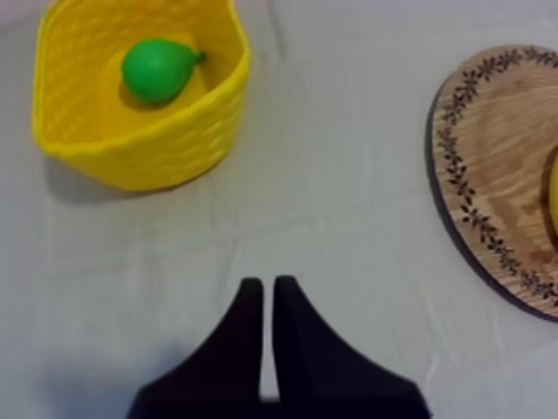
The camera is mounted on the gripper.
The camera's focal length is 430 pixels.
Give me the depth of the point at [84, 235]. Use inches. 16.0
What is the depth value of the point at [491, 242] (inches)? 14.3
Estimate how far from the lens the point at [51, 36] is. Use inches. 14.6
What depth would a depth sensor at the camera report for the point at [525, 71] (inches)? 17.1
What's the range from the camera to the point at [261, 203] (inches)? 16.0
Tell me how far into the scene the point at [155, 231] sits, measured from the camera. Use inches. 15.9
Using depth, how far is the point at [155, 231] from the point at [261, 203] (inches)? 4.1
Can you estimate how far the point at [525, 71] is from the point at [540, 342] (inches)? 12.1
